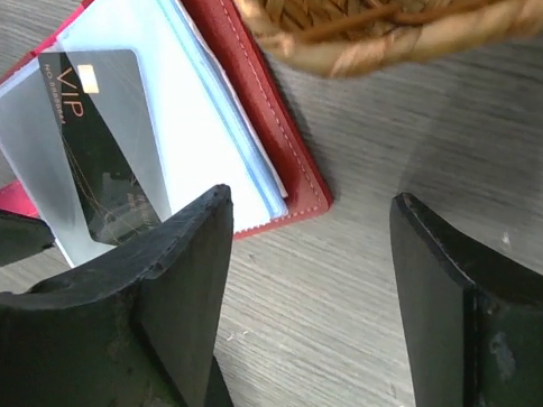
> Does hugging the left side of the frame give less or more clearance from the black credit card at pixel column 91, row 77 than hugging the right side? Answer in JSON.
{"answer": "less"}
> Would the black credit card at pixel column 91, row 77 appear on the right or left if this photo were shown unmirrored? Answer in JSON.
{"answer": "left"}
